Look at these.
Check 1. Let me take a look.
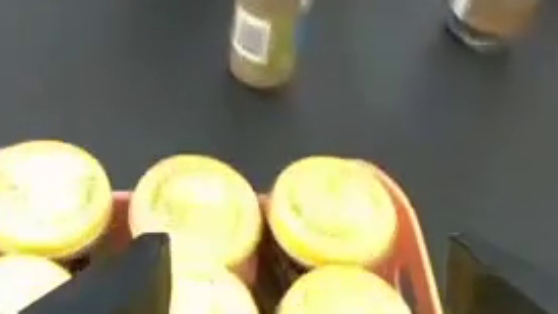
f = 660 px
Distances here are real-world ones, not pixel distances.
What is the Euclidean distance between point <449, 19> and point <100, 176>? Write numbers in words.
thirty-six centimetres
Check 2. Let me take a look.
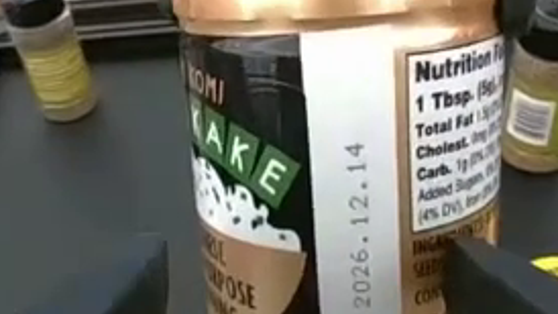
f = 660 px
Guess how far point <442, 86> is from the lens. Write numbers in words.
ten centimetres
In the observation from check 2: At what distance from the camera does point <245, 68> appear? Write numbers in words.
ten centimetres
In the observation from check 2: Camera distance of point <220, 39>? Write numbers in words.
eleven centimetres
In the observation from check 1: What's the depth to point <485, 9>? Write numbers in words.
forty-nine centimetres
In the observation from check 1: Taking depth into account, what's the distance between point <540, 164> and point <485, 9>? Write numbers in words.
twelve centimetres
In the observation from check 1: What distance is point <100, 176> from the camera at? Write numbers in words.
twenty-five centimetres
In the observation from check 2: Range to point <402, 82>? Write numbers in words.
ten centimetres
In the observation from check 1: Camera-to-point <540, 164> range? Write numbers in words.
forty-five centimetres
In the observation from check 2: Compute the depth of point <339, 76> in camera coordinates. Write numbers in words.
ten centimetres
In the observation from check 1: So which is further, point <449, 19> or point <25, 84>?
point <449, 19>
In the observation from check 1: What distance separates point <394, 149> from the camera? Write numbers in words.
forty-four centimetres
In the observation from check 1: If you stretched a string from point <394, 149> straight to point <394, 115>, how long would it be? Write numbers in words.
three centimetres
